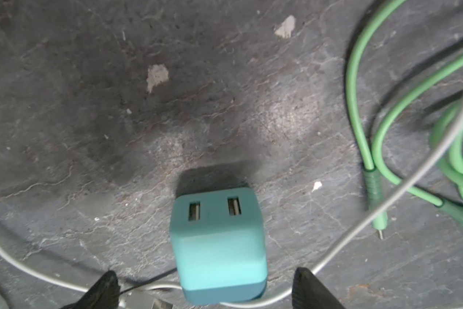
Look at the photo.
Question: The teal power block seen at (218, 236) less wide than 20 mm?
A) No
B) Yes
Answer: A) No

